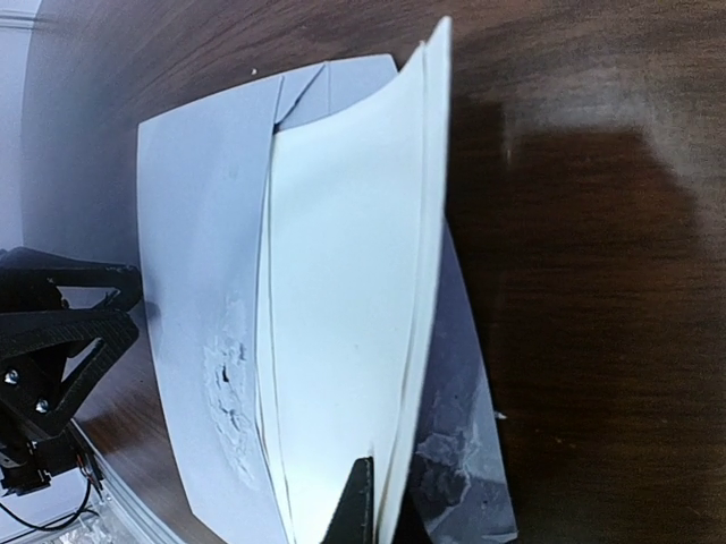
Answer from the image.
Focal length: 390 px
The surface at [355, 49] — depth?
A) 17.0 centimetres B) 8.2 centimetres
B)
The surface at [250, 221] — depth?
A) 16.4 centimetres B) 11.0 centimetres
B)
The surface at [391, 228] — depth?
A) 8.3 centimetres B) 13.8 centimetres C) 5.0 centimetres
A)
The surface at [577, 499] — depth?
A) 6.8 centimetres B) 11.0 centimetres
A)
The surface at [475, 317] — depth?
A) 7.7 centimetres B) 16.4 centimetres
A)
The surface at [669, 481] — depth?
A) 1.7 centimetres B) 5.6 centimetres C) 3.1 centimetres D) 10.0 centimetres
B)
